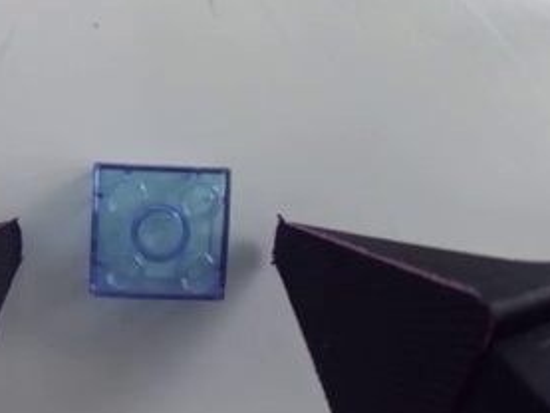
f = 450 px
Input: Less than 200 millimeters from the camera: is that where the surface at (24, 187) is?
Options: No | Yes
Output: Yes
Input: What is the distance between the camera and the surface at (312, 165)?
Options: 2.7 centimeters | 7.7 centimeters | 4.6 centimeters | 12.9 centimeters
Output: 12.9 centimeters
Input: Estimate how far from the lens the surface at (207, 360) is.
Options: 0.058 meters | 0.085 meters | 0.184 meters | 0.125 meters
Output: 0.125 meters
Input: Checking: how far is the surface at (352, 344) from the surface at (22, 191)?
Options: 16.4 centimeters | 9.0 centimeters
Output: 9.0 centimeters
